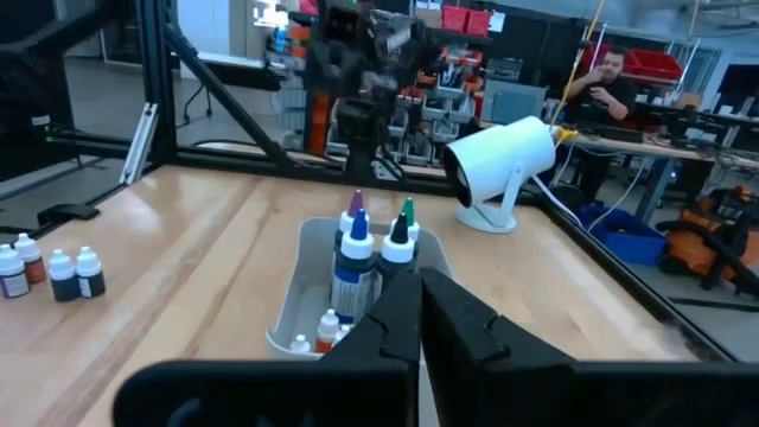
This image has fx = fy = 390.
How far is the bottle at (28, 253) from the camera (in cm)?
36.0
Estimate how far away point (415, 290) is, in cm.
8.8
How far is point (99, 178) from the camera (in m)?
2.585
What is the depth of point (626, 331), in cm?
42.7
